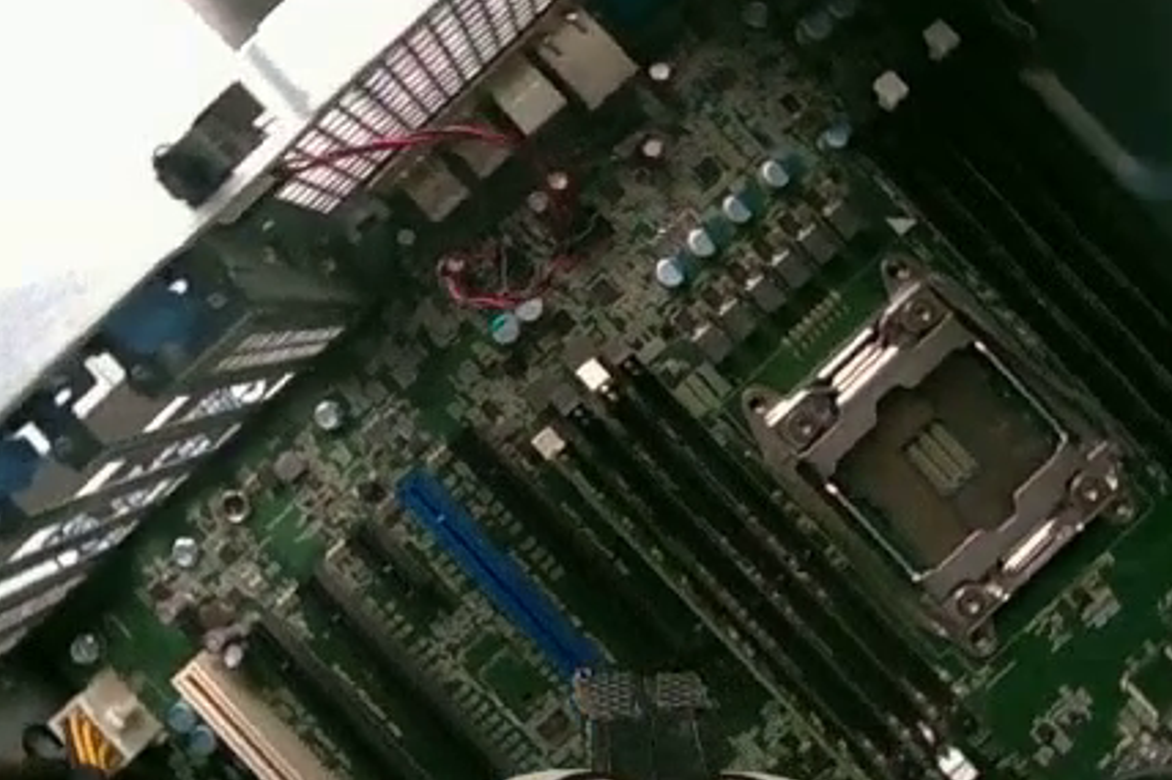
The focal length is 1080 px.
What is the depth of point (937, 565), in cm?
30.9
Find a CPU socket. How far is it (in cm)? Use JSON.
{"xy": [954, 452], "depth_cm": 31.2}
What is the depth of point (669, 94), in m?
0.317
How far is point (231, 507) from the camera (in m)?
0.318
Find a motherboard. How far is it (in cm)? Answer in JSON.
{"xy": [776, 425], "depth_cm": 31.1}
